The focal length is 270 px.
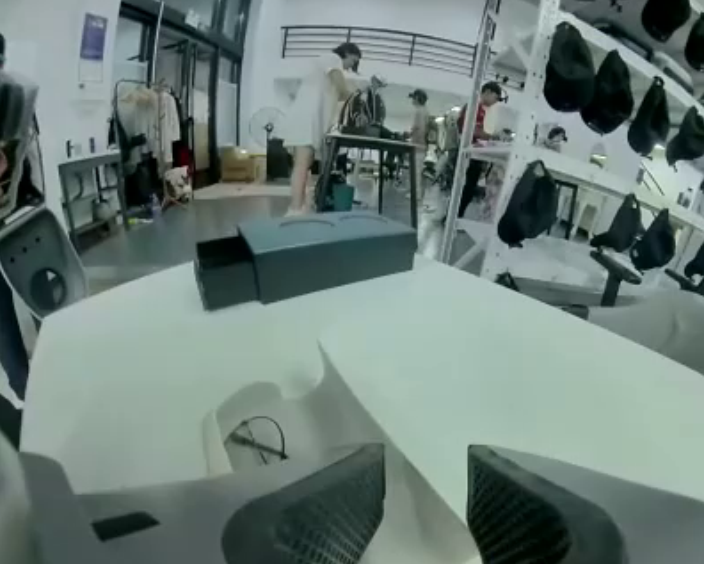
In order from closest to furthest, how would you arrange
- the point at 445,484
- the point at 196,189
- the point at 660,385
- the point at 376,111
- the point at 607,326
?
the point at 445,484, the point at 660,385, the point at 607,326, the point at 376,111, the point at 196,189

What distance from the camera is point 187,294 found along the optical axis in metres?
0.373

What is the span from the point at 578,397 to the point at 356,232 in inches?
13.95

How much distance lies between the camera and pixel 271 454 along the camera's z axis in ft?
0.572

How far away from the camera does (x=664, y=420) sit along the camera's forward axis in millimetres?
139

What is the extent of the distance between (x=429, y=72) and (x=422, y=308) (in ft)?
22.112

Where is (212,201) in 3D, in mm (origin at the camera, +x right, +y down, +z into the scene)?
(-1909, -1087, 3636)

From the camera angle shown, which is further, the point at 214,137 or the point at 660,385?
the point at 214,137

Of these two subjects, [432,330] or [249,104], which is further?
[249,104]

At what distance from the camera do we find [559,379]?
218 millimetres

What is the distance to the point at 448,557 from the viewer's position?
0.101 m

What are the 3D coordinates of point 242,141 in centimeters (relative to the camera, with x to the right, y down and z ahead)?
(-253.1, -311.9, 587.9)

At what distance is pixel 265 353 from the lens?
0.887 feet

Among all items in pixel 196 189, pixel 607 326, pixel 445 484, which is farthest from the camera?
pixel 196 189

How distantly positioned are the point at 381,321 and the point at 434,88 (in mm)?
6669

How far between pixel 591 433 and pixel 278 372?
0.981 ft

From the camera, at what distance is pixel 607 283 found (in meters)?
0.707

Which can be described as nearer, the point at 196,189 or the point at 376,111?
the point at 376,111

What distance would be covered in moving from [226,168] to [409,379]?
19.443ft

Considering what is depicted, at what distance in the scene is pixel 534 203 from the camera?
0.644 m

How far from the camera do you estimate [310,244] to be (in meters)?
0.350

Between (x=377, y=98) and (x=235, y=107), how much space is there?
5131 millimetres

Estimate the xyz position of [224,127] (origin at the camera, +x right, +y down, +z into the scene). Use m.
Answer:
(-2.737, -3.186, 5.332)
